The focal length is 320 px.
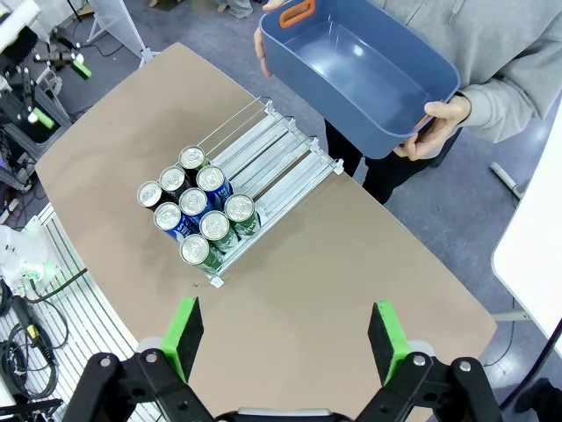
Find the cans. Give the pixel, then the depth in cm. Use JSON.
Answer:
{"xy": [198, 215], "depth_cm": 54.1}

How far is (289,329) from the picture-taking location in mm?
608

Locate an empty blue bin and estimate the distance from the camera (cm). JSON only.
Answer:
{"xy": [360, 66], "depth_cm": 50.7}

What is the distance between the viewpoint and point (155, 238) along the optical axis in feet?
2.198

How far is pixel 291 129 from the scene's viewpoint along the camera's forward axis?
0.731 meters

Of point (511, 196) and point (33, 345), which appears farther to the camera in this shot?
point (511, 196)

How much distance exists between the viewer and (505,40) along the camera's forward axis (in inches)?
13.56

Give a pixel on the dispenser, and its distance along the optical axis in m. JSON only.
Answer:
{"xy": [273, 154], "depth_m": 0.714}

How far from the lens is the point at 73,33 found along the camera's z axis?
212.9 cm

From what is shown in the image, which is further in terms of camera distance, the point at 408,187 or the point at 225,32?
the point at 225,32

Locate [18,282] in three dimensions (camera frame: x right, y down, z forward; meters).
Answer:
(-0.801, 0.198, 0.713)

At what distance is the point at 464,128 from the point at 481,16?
5.559ft

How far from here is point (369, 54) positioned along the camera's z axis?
0.508 metres

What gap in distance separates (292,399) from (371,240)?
37.2cm

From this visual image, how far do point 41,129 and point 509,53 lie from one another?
7.599ft

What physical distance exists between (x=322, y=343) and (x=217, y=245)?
28.6 centimetres

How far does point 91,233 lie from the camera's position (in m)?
0.677

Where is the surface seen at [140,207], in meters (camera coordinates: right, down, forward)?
(-0.330, -0.026, 0.693)

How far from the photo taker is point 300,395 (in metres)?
0.568

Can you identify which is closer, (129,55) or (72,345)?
(72,345)
